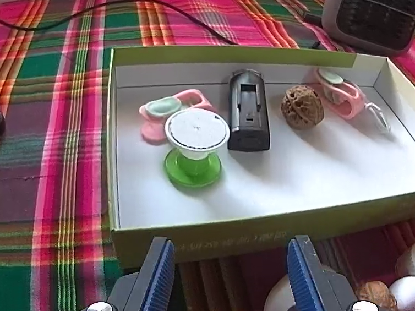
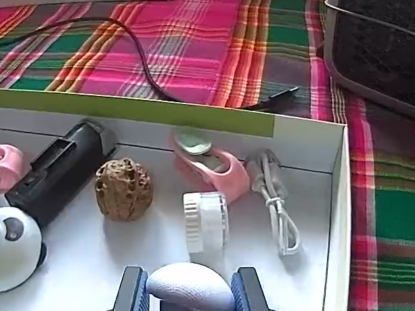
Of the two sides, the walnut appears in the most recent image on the left.
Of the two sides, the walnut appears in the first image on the right.
